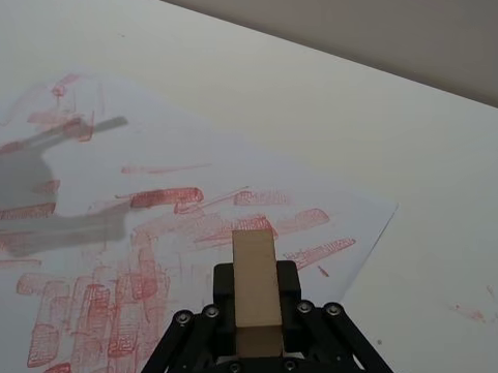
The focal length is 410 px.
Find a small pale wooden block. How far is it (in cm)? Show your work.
Pixel: (255, 287)
Opposite edges: (233, 294), (278, 292)
Apparent size = sqrt((278 - 233)^2 + (294 - 292)^2) = 45 px
True size: about 1.7 cm
Distance from the camera = focal length * true size / apparent size = 410 * 1.7 / 45 = 15.5 cm
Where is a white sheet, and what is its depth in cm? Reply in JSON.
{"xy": [255, 161], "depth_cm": 25.9}
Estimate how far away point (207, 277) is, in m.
0.198
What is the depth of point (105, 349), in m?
0.170
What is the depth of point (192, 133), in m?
0.279
